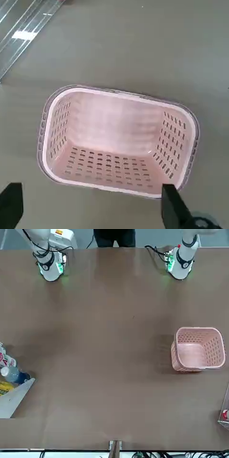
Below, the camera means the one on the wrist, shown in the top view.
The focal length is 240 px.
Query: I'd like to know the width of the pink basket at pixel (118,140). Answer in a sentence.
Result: I'd say 200 millimeters.
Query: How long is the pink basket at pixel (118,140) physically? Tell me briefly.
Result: Estimated 299 millimeters.
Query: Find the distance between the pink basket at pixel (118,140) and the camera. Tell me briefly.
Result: About 627 millimeters from the camera.
